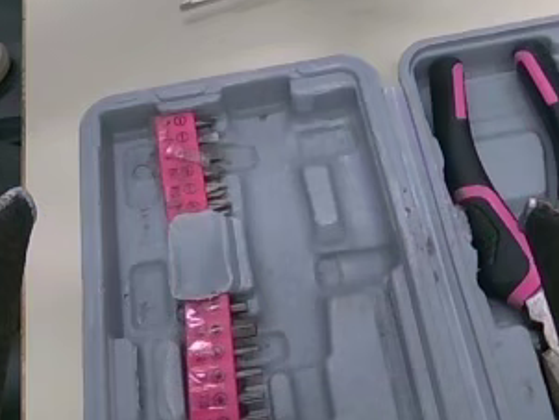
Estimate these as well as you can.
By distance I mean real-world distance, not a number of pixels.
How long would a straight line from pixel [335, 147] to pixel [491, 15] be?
About 9.6 cm.
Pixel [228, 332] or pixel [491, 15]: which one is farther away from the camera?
Pixel [491, 15].
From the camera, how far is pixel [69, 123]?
About 30.2 cm.
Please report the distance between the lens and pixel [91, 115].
About 27.6 cm.
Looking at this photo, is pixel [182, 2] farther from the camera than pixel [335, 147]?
Yes.
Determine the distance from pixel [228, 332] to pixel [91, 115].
About 10.2 cm.
